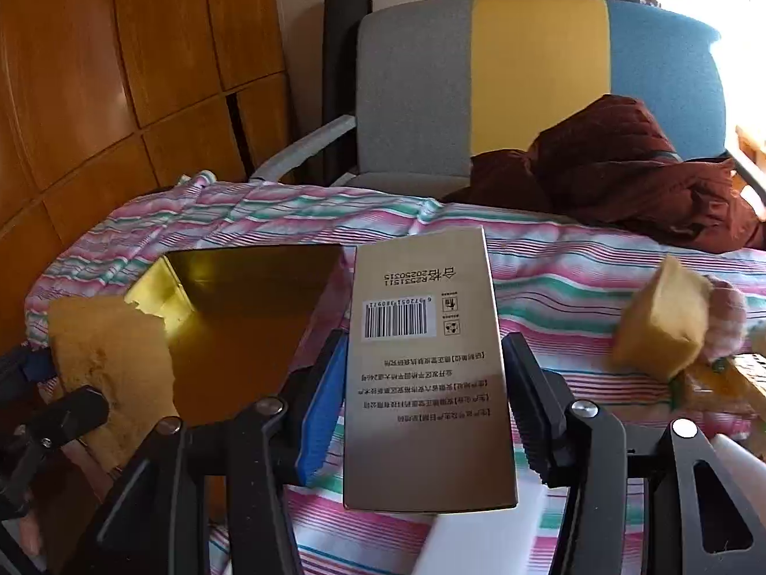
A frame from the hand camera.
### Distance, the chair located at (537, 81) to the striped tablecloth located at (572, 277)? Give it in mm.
686

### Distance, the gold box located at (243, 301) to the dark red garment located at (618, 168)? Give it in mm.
464

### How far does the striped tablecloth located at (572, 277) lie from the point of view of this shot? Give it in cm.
34.8

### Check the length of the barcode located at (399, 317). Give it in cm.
2.3

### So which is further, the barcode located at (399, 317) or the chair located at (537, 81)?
chair

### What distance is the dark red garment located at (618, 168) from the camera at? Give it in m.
0.371

